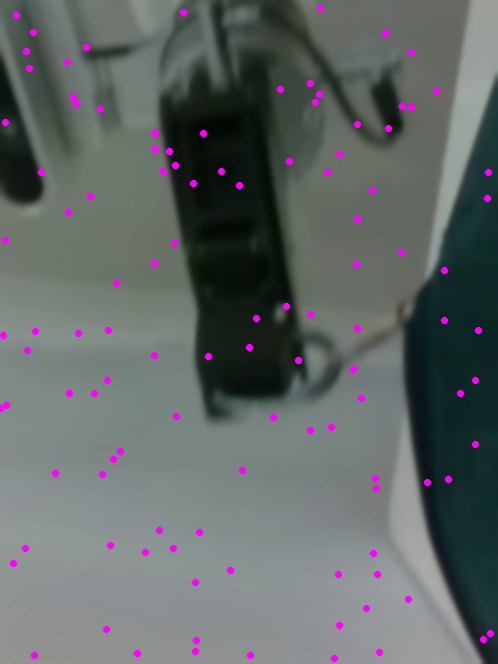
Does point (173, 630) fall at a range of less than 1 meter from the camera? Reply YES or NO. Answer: YES.
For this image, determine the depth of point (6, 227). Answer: 1.39 meters.
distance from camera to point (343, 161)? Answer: 1.45 meters.
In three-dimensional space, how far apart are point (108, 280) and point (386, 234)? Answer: 0.40 meters.
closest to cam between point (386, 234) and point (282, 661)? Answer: Point (282, 661).
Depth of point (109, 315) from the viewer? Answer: 1.30 meters.
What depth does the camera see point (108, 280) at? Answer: 1.43 meters.
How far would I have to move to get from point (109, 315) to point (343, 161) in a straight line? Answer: 0.40 meters.
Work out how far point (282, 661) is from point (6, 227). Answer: 0.89 meters.
